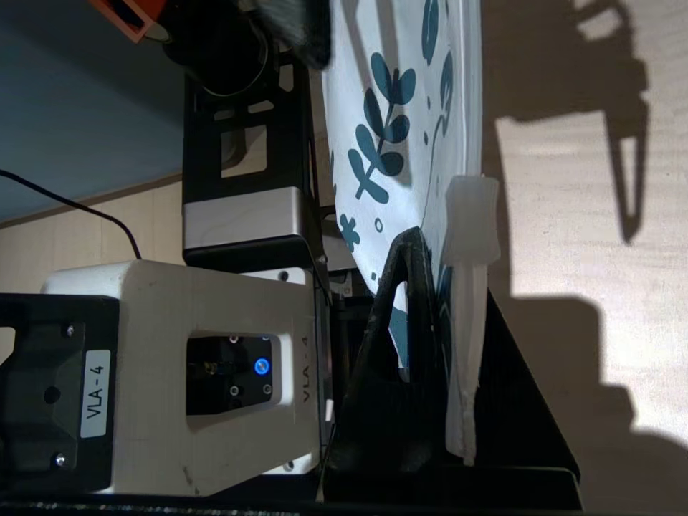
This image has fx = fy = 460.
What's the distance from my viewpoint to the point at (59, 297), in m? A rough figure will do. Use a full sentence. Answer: Looking through the camera, the point at (59, 297) is about 0.24 m away.
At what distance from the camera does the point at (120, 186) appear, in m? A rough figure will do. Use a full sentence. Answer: The camera is separated from the point at (120, 186) by 1.42 m.
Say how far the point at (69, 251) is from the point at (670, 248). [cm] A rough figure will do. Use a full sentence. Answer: The point at (670, 248) lies at a distance from the point at (69, 251) of about 162 cm.
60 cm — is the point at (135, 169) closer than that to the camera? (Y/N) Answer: N
